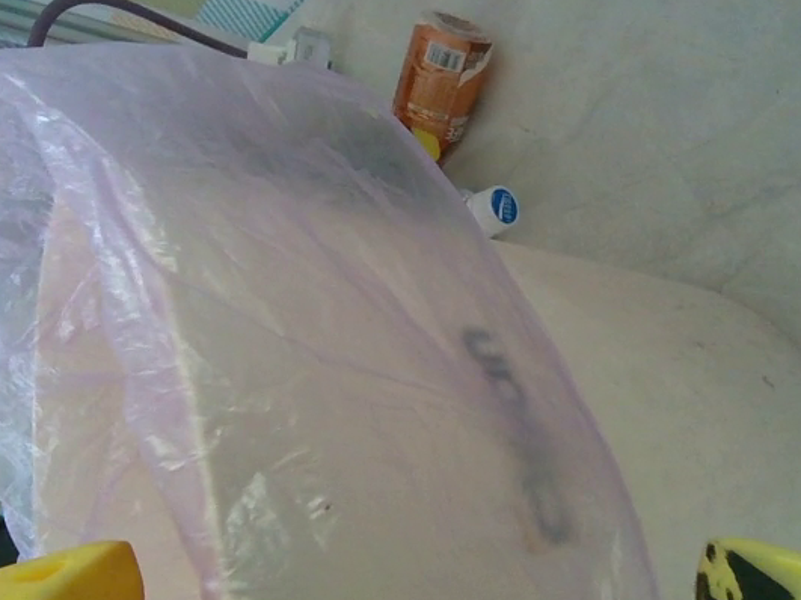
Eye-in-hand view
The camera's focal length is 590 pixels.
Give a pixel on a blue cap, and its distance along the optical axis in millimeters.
(x=503, y=207), 402 millimetres

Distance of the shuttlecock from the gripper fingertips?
I'd need a view that shows the shuttlecock, and this one doesn't.

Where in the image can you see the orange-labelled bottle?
(x=445, y=67)

